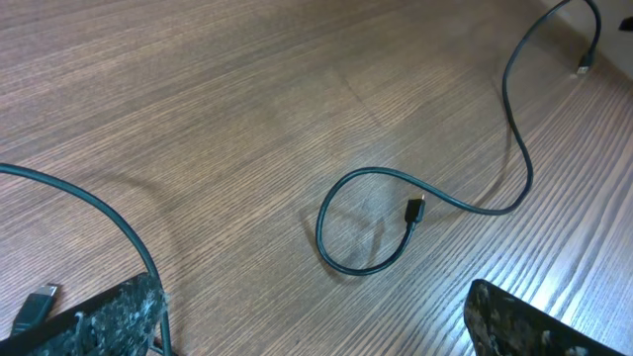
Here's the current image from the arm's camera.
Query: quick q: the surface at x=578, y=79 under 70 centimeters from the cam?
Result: Yep.
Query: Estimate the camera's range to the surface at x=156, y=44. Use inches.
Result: The surface at x=156, y=44 sits about 12.9 inches away.
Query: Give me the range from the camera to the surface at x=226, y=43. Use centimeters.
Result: Estimated at 35.2 centimeters.
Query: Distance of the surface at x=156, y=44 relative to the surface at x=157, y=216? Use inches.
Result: It comes to 7.3 inches.
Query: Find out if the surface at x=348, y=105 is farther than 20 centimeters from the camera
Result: Yep.
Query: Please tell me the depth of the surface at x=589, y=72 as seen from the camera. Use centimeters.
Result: That's 52.1 centimeters.
